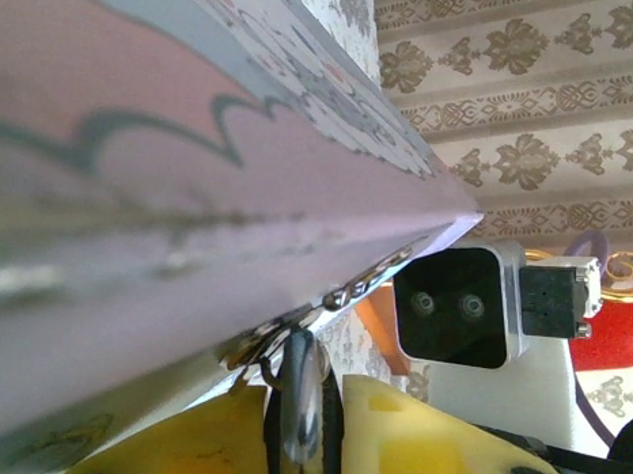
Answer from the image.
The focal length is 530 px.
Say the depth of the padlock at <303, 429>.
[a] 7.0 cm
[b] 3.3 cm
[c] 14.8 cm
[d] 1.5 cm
[a]
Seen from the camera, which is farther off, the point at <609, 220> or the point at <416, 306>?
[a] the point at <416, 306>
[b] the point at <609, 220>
[b]
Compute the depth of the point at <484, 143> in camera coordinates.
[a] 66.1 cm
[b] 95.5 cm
[a]
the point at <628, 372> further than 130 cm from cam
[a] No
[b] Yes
[a]
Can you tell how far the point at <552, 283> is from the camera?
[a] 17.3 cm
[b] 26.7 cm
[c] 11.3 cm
[a]
